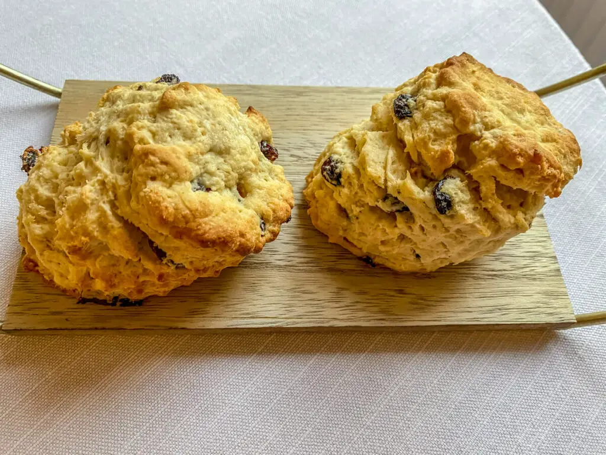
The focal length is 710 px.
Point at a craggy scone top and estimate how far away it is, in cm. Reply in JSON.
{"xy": [440, 170], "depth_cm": 21.7}
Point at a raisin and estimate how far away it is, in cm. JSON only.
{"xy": [442, 197], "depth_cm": 21.3}
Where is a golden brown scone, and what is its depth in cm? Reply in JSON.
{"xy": [150, 194], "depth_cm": 19.8}
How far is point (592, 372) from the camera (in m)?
0.250
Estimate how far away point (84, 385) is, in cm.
22.8
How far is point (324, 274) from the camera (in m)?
0.242
